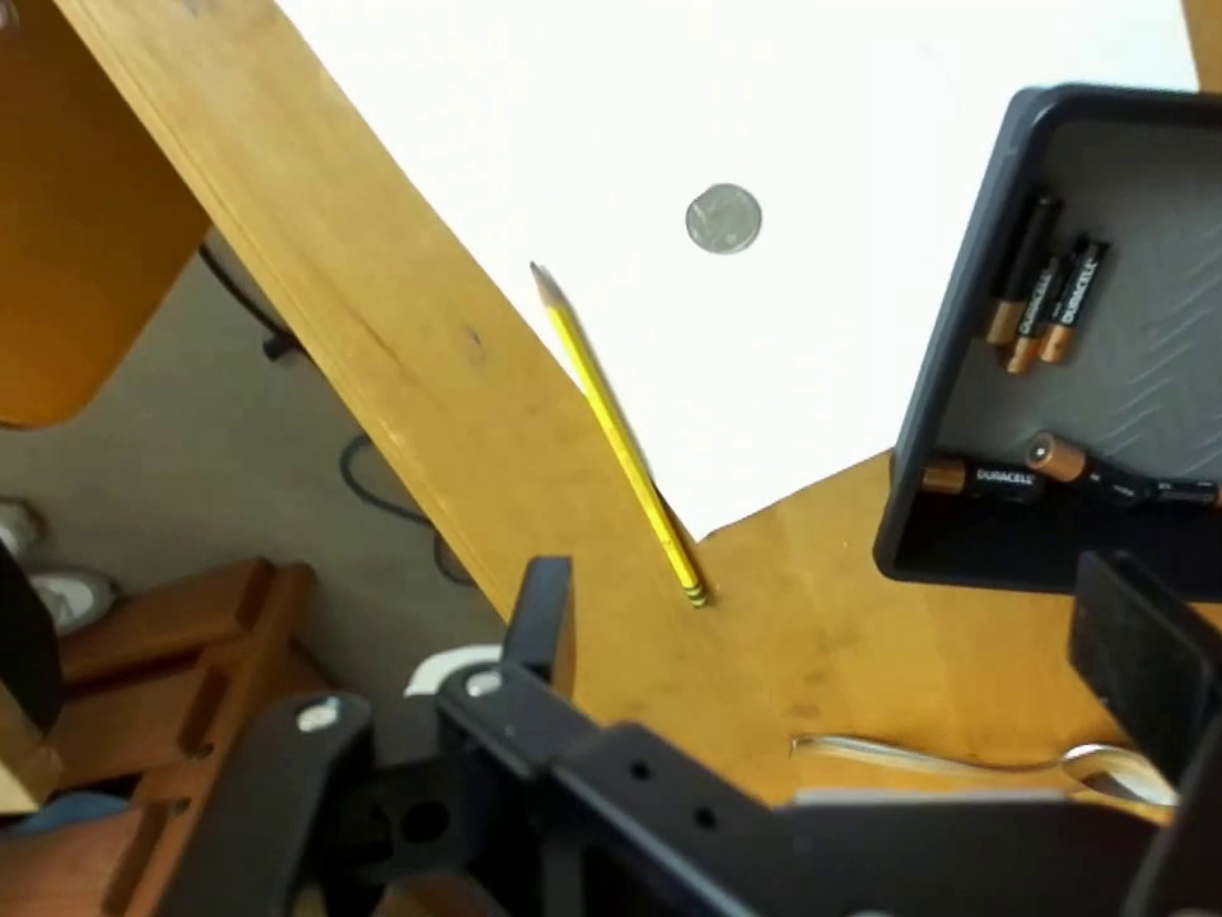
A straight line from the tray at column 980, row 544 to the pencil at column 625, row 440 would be 13.9 cm long.
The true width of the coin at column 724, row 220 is 2.5 cm.
